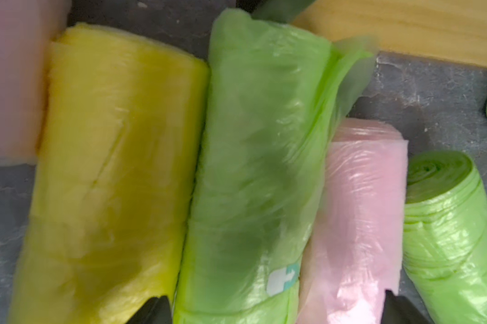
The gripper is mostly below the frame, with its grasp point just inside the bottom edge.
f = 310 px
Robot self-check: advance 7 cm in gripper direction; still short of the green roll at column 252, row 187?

no

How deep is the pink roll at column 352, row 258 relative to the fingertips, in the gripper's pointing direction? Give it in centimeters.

3.7 cm

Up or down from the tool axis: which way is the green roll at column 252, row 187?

up

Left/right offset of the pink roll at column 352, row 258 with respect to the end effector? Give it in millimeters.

35 mm right

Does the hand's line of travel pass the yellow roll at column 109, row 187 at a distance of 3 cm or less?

no

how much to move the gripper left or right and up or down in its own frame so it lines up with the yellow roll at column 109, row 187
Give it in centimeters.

5.4 cm left, 3.0 cm up

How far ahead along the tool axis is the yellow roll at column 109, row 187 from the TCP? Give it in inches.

0.9 in

